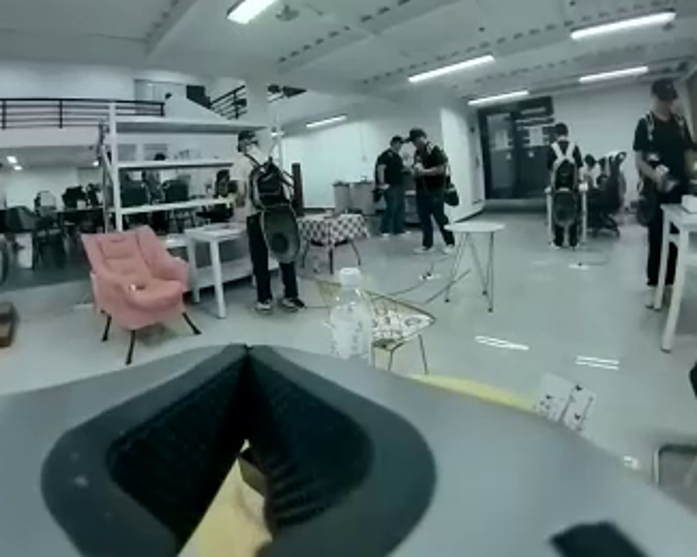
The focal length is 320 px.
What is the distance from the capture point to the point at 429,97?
5070 millimetres

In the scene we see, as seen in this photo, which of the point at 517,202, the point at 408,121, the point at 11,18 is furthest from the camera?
the point at 517,202

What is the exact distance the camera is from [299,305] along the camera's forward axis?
295.0 cm

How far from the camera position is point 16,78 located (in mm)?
3387

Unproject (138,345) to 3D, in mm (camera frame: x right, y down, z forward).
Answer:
(-1521, 594, 2156)

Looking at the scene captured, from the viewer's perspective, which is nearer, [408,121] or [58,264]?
[58,264]

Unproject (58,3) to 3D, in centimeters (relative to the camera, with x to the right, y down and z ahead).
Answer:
(-229.8, -221.7, 131.2)

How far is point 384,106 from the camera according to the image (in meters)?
5.17

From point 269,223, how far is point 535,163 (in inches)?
210.99

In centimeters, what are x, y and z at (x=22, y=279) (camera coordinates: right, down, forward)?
(-352.8, 26.4, 250.9)

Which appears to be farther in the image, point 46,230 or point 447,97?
point 447,97

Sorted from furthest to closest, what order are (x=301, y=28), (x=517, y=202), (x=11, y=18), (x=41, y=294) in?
(x=517, y=202)
(x=301, y=28)
(x=41, y=294)
(x=11, y=18)

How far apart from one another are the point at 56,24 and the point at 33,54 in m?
0.44

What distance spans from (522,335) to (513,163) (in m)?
4.63

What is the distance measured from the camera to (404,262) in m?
4.21

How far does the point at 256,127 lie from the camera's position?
3337 millimetres

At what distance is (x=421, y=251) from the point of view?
15.248ft

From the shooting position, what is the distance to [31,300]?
2323mm

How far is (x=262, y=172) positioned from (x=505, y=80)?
5.14 m

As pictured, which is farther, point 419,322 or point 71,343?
point 71,343

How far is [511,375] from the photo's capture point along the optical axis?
196.6 cm

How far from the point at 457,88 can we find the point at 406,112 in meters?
1.18

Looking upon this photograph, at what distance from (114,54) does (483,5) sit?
4.12m
